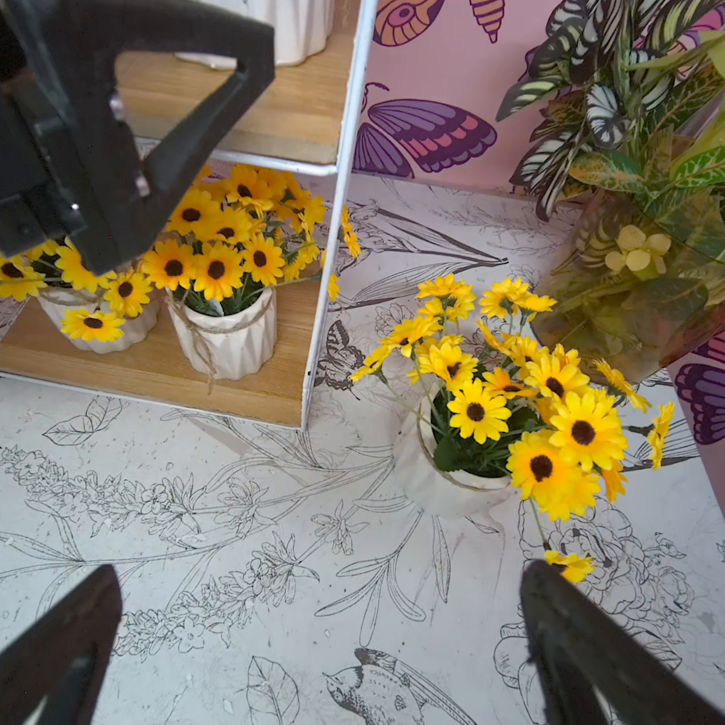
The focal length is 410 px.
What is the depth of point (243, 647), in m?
0.284
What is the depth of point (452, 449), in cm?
27.9
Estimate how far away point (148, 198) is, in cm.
12.4
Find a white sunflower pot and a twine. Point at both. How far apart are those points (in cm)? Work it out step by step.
White sunflower pot: at (240, 348), depth ≈ 33.8 cm
Twine: at (176, 306), depth ≈ 30.6 cm
Offset in the image plane ≈ 5.2 cm
Depth offset = 33.8 - 30.6 = 3.2 cm
Distance = √(offset in the image plane² + depth offset²) = √(5.2² + 3.2²) = 6.1 cm
